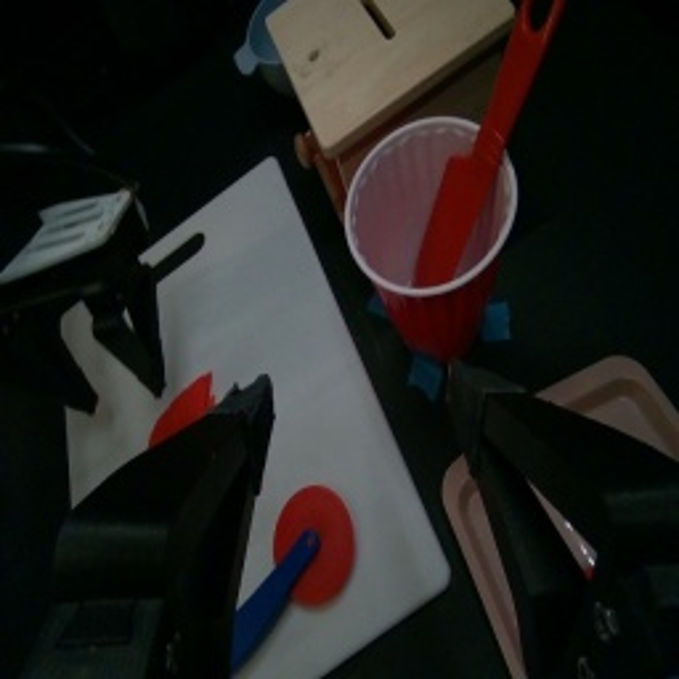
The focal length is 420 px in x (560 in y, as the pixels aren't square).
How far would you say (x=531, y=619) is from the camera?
0.326 ft

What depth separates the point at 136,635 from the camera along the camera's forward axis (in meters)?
0.066

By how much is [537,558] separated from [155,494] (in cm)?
9.1

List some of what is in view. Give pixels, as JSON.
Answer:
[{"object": "red cup", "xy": [438, 200]}, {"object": "smaller round red blob", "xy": [314, 579]}, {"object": "half-disc", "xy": [181, 412]}, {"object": "wooden box", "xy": [401, 49]}]

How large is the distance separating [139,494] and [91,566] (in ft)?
0.039

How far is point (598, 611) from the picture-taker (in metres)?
0.076

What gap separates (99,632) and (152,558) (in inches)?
0.44

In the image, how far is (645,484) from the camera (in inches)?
2.92

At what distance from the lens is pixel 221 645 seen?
98 millimetres

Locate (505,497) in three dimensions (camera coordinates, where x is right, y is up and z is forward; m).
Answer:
(0.045, -0.033, 0.115)

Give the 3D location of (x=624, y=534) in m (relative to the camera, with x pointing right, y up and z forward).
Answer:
(0.048, -0.025, 0.071)

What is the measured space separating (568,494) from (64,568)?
0.303ft

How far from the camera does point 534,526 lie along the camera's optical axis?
0.361 feet

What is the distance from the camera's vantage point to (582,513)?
78 millimetres

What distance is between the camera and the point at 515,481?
116 mm
